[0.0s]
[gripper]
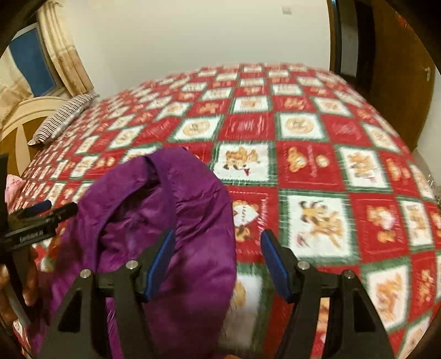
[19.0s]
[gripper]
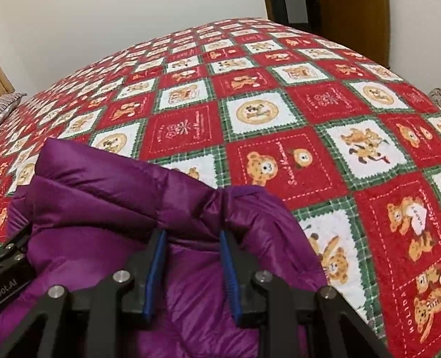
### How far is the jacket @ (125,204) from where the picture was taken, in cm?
10.6

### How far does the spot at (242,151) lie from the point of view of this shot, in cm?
21.3

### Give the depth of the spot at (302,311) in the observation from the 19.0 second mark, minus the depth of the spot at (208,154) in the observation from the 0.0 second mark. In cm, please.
-20.2

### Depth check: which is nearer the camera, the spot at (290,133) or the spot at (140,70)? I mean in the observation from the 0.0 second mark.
spot at (290,133)

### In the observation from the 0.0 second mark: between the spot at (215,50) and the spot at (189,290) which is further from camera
spot at (215,50)

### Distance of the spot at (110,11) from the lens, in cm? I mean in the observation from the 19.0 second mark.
128.0

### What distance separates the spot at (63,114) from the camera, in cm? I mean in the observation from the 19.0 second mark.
42.4

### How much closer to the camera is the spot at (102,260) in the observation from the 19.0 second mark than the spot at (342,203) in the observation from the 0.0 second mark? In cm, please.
8.1

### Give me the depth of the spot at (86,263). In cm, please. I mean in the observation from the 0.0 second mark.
13.8

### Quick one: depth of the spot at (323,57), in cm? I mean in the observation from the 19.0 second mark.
35.0

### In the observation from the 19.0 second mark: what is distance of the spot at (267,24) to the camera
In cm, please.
68.5

